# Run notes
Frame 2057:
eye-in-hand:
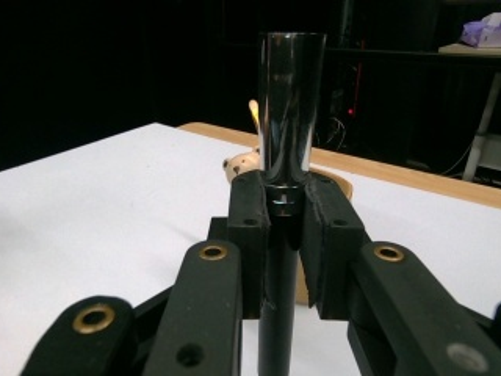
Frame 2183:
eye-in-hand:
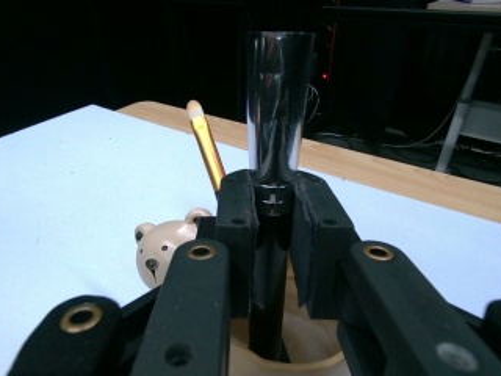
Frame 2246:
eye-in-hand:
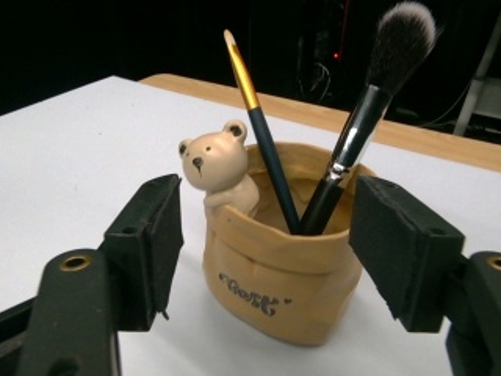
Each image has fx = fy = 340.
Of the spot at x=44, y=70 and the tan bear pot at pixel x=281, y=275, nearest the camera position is the tan bear pot at pixel x=281, y=275.
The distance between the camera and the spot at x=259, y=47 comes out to 1355 millimeters.
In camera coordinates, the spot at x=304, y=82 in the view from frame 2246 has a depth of 1836 millimeters.
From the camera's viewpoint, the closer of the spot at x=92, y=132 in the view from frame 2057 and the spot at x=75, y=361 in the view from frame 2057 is the spot at x=75, y=361 in the view from frame 2057.
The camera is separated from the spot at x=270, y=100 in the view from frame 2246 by 467 millimeters.
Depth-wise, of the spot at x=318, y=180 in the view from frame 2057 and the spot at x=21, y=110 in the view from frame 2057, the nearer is the spot at x=318, y=180 in the view from frame 2057.
